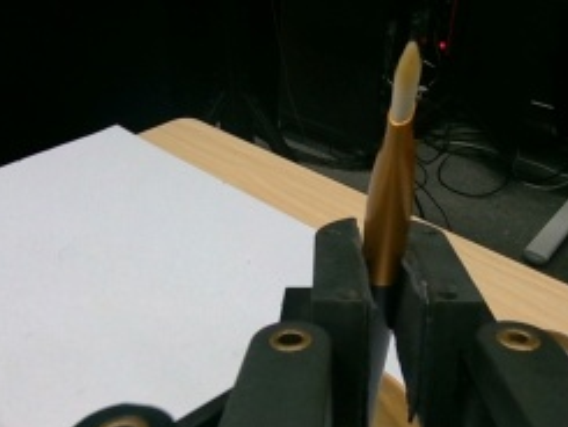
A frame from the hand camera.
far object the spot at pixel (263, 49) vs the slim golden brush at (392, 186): spot at pixel (263, 49)
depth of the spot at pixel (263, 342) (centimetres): 7.0
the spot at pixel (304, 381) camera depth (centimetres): 6.0
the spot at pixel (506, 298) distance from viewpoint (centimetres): 40.5
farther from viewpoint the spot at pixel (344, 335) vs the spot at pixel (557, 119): spot at pixel (557, 119)
